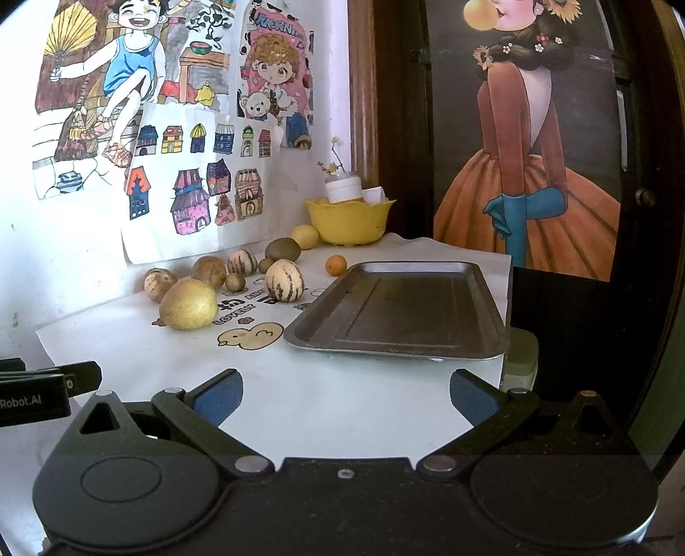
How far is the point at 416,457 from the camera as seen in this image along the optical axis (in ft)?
0.565

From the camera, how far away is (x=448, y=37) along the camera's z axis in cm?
73.5

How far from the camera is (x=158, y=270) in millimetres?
400

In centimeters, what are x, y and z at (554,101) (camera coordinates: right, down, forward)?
(61.0, -56.5, 65.9)

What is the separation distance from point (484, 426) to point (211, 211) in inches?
22.47

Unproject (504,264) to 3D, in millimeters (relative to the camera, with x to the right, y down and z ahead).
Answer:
(321, -61, 587)

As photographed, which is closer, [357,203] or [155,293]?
[155,293]

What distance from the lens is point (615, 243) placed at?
0.696 meters

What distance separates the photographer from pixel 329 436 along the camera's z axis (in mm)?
192

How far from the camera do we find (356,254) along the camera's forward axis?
2.159 ft

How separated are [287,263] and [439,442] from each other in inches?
11.63

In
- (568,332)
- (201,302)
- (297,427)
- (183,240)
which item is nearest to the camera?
(297,427)

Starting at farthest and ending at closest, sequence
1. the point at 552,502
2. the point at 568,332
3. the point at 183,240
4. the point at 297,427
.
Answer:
1. the point at 568,332
2. the point at 183,240
3. the point at 297,427
4. the point at 552,502

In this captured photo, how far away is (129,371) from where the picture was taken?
0.245 metres

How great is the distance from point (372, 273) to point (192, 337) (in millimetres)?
306

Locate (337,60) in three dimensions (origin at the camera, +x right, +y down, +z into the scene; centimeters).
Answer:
(-2.2, -67.0, 73.7)

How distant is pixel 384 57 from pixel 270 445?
3.192 feet

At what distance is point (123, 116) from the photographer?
13.45 inches

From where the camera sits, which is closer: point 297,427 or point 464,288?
point 297,427

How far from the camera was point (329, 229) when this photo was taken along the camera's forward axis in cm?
70.4

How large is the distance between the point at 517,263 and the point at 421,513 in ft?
3.270

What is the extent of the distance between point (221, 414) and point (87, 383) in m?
0.124

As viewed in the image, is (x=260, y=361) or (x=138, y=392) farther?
(x=260, y=361)
